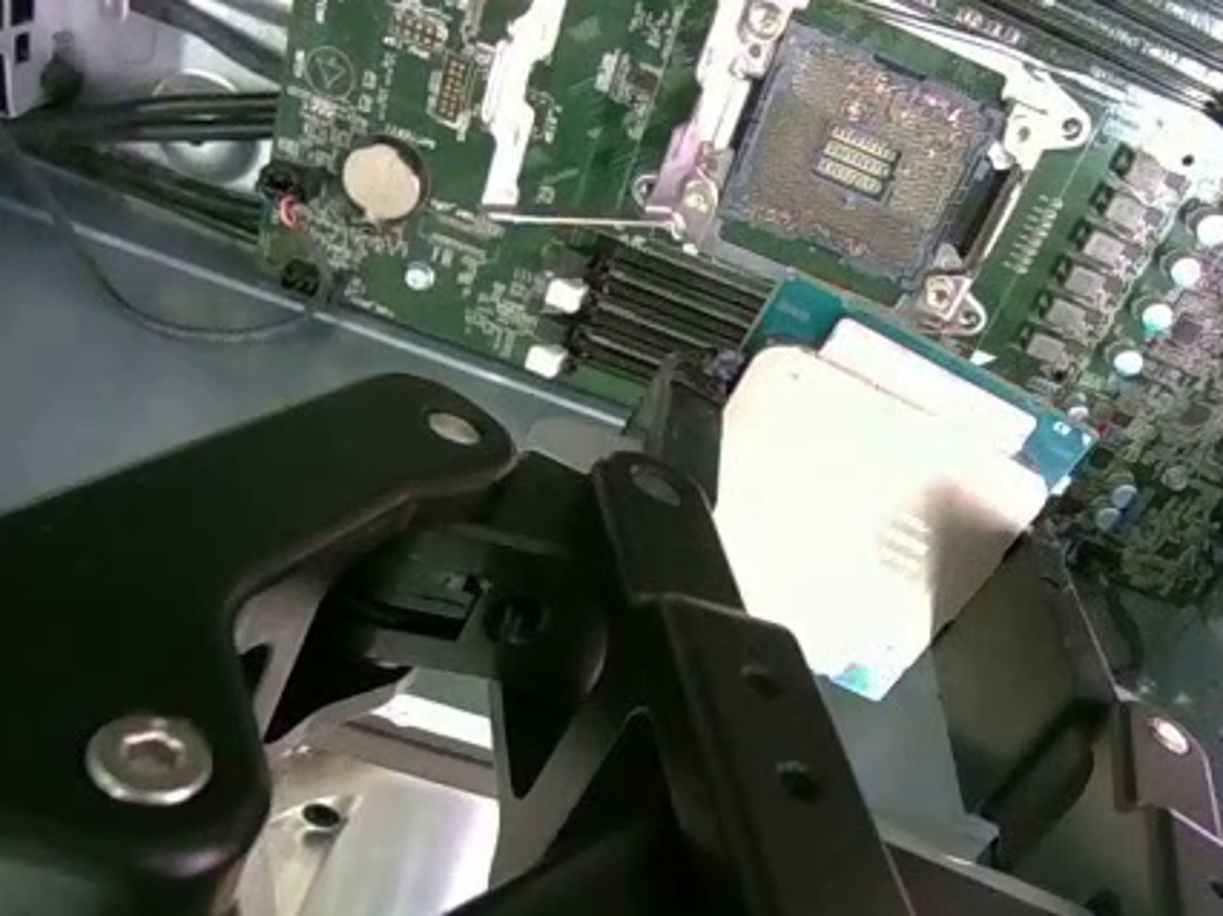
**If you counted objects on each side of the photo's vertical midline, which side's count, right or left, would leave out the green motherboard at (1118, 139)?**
left

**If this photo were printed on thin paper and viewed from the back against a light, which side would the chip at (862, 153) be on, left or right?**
left

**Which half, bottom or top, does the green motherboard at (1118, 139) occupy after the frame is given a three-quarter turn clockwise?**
top

